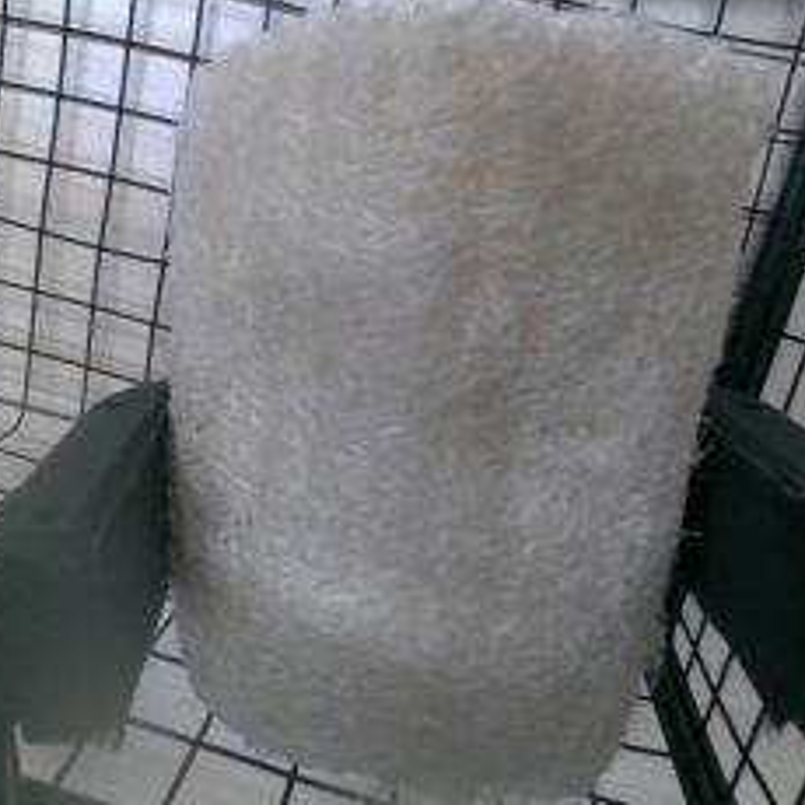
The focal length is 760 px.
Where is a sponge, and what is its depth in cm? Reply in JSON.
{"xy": [463, 166], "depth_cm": 5.8}
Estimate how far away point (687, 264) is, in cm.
6.4
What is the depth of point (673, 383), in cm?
6.7
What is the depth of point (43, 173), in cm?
15.3
